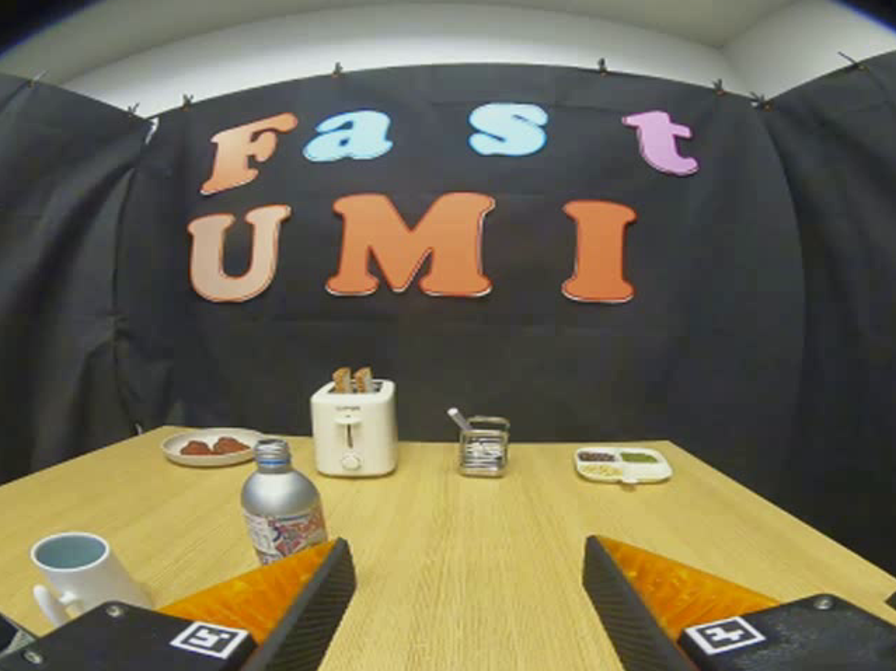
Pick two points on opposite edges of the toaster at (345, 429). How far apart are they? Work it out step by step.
Physical size ~ 14.8 cm
Edges: (314, 431), (396, 426)
Size in the image = sqrt((396 - 314)**2 + (431 - 426)**2) = 82 px
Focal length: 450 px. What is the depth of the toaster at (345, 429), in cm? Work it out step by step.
Distance from the camera = focal length * physical size / size in the image = 450 * 14.8 / 82 = 81.2 cm
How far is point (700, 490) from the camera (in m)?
0.672
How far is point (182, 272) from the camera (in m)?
1.104
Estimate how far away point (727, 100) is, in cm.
86.1
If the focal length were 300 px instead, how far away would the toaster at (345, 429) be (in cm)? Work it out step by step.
Distance from the camera = focal length * physical size / size in the image = 300 * 14.8 / 82 = 54.1 cm
